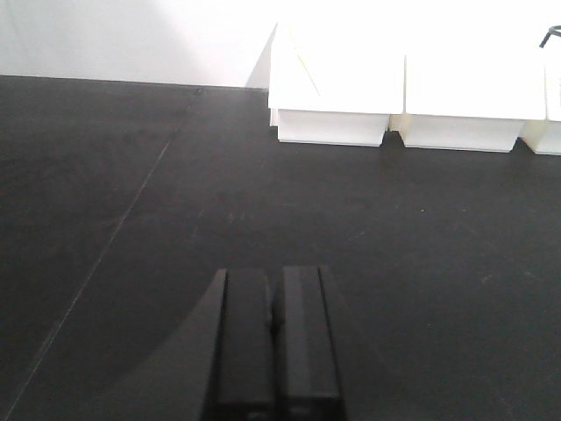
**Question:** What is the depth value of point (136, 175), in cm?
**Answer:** 46.1 cm

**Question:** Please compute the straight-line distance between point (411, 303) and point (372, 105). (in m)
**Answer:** 0.249 m

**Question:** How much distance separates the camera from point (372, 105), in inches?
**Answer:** 19.4 in

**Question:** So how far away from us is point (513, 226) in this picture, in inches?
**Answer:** 16.0 in

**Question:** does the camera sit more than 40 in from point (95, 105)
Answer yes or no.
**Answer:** No

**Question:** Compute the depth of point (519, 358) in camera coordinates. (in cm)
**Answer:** 28.5 cm

